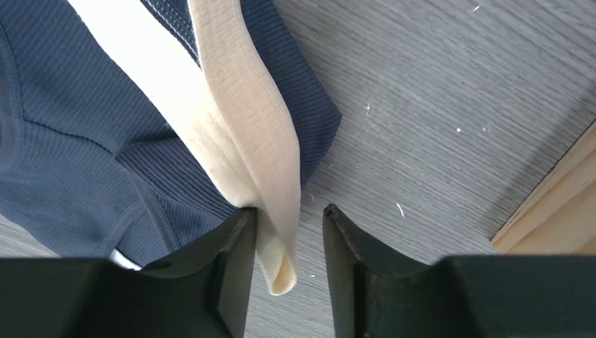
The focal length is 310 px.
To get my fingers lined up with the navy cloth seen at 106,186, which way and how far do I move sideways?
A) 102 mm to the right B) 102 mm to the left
B)
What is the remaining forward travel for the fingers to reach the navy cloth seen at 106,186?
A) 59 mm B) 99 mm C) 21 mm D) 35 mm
C)
